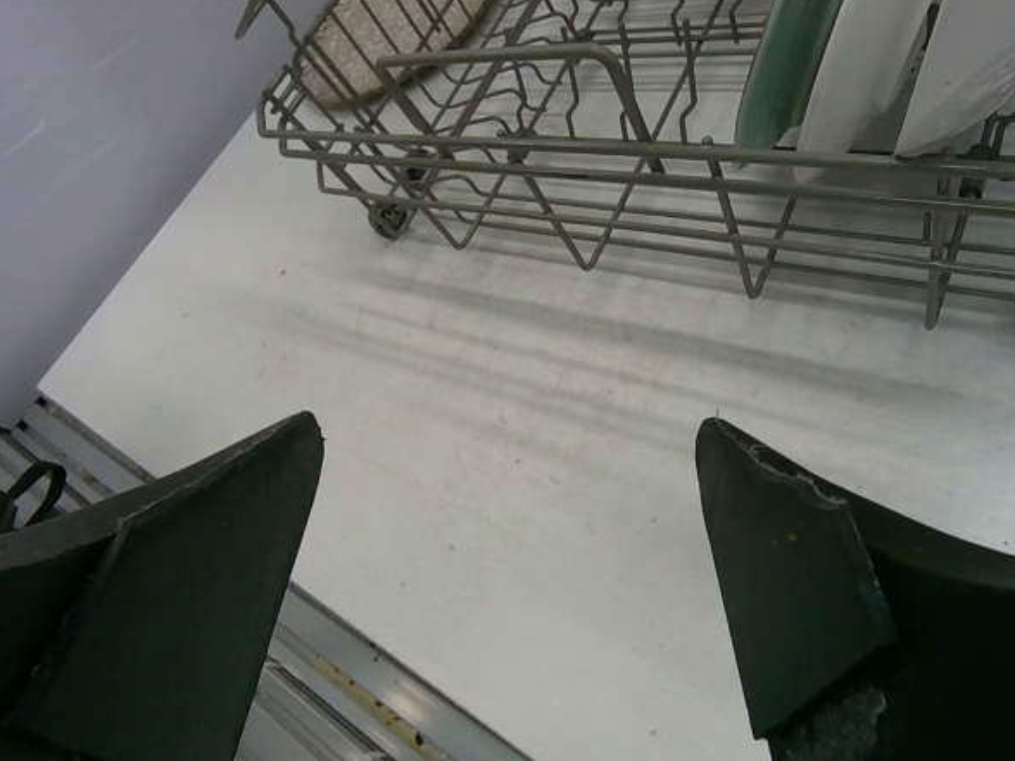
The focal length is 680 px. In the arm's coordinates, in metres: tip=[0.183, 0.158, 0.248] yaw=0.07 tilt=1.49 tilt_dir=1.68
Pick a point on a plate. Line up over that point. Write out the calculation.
Plate: at (1012, 18)
Going straight down, the gripper lands at: (722, 639)
Error right in the picture ≈ 0.141 m
Error up in the picture ≈ 0.118 m
Picture right, in the arm's axes = (cos(yaw), sin(yaw)) = (cos(0.07), sin(0.07)) = (0.998, 0.070)
Picture up, in the arm's axes = (-sin(yaw), cos(yaw)) = (-0.070, 0.998)
Move = error right · picture right + error up · picture up = 0.141 · (0.998, 0.070) + 0.118 · (-0.070, 0.998) = (0.132, 0.128) m
Goal = tip + move = (0.183, 0.158) + (0.132, 0.128) = (0.315, 0.286) m
Distance to move = √(0.132² + 0.128²) = 0.184 m
Already lined up (within 0.02 m)? 0.184 ≥ 0.02, so no
